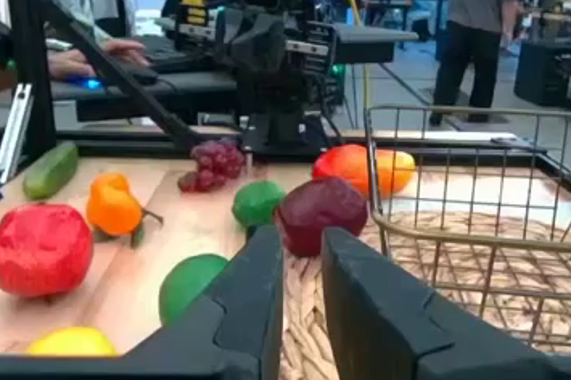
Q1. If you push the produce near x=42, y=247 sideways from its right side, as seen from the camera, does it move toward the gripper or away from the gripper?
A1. away from the gripper

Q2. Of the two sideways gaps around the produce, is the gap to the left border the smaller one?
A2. yes

